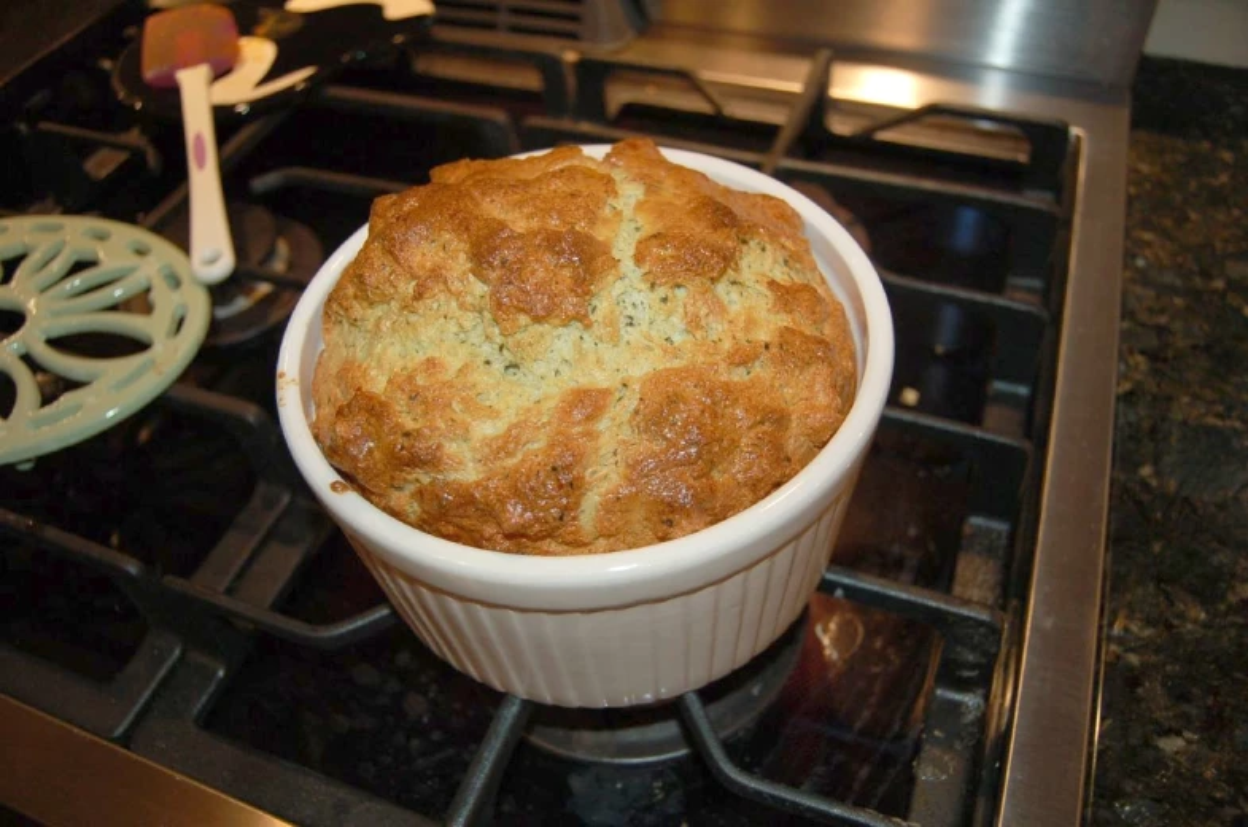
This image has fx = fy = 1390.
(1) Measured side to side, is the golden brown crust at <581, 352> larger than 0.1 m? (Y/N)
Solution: Y.
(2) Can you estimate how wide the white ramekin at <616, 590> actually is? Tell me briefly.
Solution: Maybe 0.177 m.
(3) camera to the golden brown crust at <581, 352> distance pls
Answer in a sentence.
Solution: I'd estimate 0.460 m.
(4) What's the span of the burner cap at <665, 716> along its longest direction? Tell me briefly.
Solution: Best guess, 0.103 m.
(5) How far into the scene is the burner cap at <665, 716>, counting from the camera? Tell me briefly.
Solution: Around 0.528 m.
